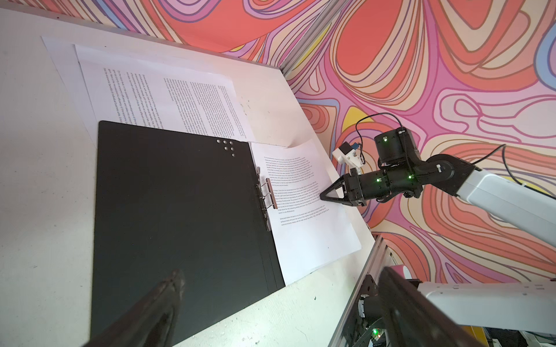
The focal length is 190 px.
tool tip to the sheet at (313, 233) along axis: 315 mm
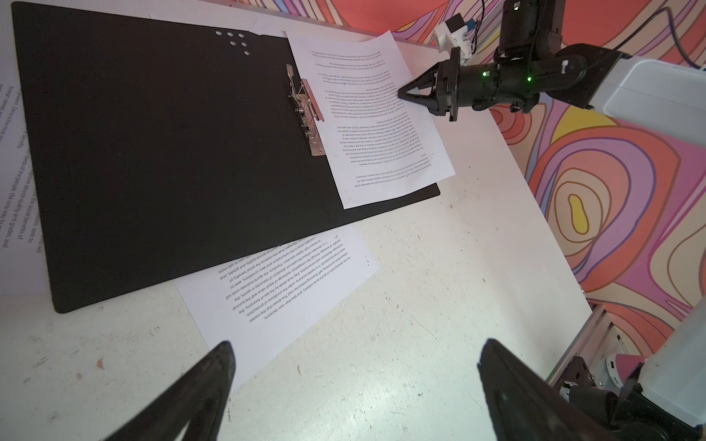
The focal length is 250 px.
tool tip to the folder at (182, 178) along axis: 197 mm
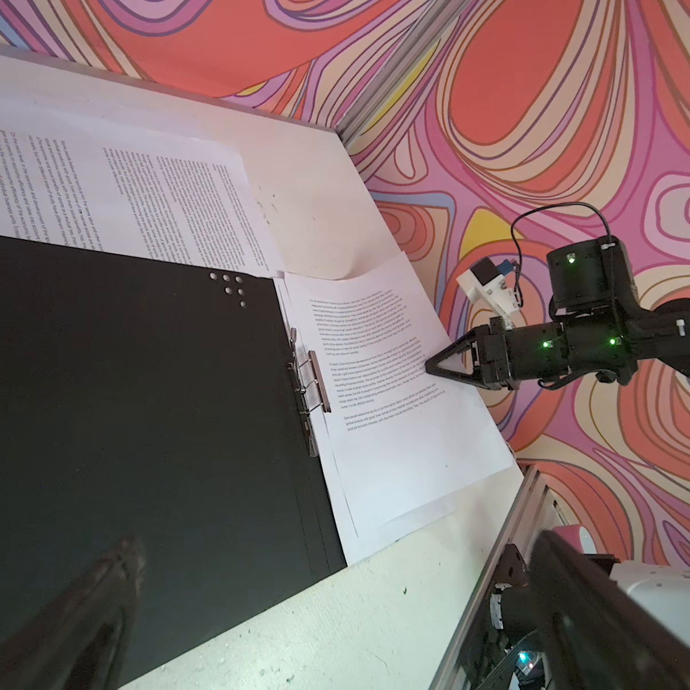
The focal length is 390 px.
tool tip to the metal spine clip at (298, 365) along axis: 327 mm
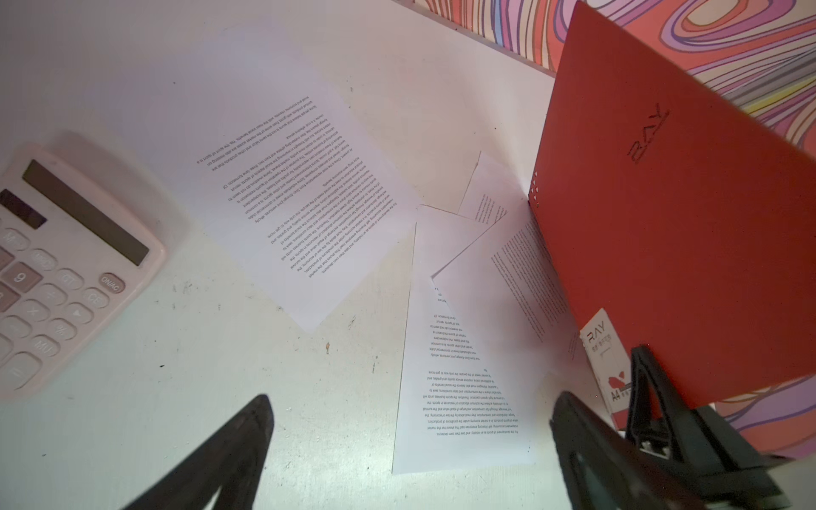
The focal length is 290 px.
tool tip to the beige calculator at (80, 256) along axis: 136 mm
